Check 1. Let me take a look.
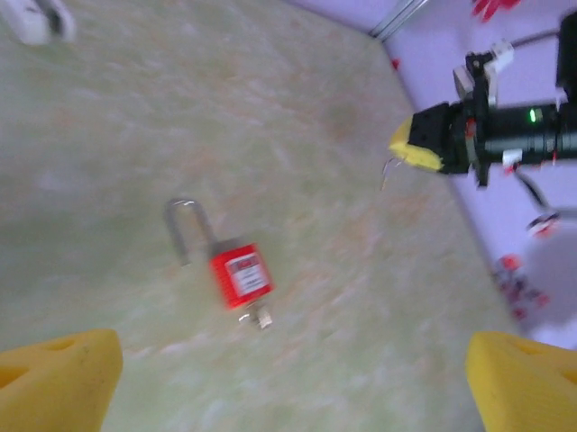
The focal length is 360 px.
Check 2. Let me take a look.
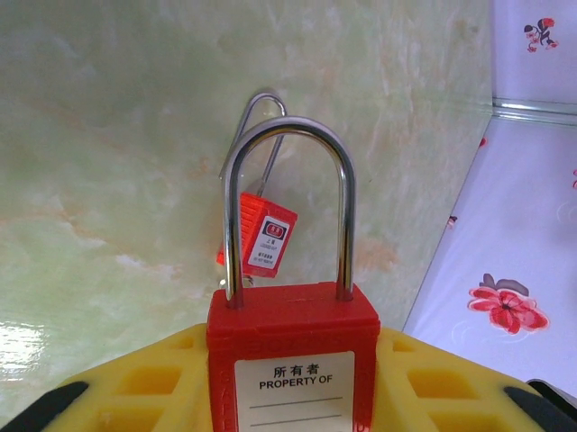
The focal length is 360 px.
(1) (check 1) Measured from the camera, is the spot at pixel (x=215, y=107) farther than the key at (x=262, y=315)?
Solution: Yep
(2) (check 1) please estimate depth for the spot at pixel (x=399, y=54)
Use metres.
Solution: 0.756 metres
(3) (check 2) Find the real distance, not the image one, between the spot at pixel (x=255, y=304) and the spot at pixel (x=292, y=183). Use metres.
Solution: 0.171 metres
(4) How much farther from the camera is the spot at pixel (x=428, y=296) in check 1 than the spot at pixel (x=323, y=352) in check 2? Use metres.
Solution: 0.403 metres
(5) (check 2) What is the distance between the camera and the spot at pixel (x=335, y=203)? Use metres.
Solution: 0.305 metres
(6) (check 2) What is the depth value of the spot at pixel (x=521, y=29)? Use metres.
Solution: 0.526 metres
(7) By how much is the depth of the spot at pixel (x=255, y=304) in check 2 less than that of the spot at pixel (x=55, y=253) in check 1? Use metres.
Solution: 0.154 metres
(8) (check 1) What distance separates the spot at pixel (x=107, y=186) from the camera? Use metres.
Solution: 0.276 metres
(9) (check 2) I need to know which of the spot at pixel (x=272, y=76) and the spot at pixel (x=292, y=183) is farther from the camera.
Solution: The spot at pixel (x=292, y=183)
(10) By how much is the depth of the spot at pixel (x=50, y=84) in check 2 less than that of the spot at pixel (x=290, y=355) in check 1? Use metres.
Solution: 0.190 metres
